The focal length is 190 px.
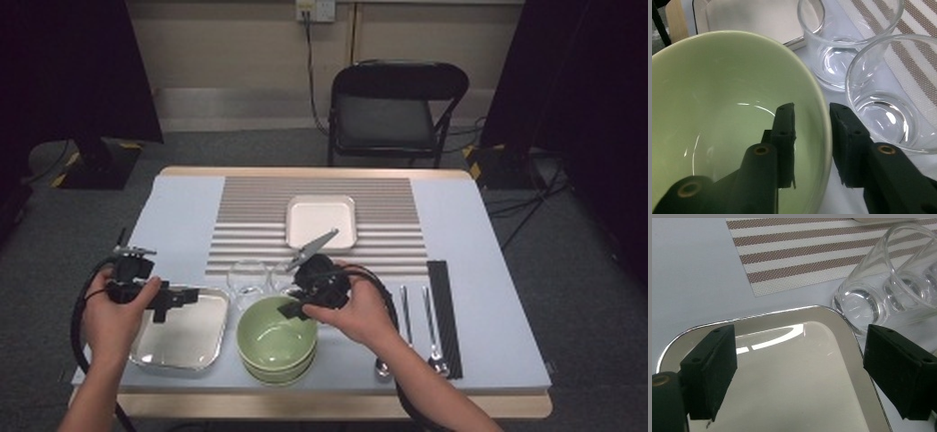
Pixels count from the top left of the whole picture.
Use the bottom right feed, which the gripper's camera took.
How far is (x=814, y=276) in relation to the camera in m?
0.21

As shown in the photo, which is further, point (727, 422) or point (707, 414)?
point (727, 422)

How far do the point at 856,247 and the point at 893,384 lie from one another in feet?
0.70

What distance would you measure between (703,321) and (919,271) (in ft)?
0.69

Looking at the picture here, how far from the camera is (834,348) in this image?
0.604 ft

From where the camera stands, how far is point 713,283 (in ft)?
0.57

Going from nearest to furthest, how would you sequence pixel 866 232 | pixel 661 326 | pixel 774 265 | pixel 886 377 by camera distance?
1. pixel 886 377
2. pixel 661 326
3. pixel 774 265
4. pixel 866 232

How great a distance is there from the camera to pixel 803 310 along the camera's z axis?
6.56 inches

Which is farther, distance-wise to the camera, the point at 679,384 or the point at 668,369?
the point at 668,369

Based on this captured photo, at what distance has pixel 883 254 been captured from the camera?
0.441 feet

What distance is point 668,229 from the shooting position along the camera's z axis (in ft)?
0.58

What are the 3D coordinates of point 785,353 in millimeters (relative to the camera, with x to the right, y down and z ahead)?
(-8, 25, 170)

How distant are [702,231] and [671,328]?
107 mm

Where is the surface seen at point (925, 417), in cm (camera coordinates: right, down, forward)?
(4.9, 3.4, 7.5)

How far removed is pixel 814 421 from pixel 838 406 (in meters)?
0.03

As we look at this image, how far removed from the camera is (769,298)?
0.19m

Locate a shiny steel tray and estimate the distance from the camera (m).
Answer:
(806, 392), 0.166 m

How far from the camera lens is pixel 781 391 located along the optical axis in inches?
6.27
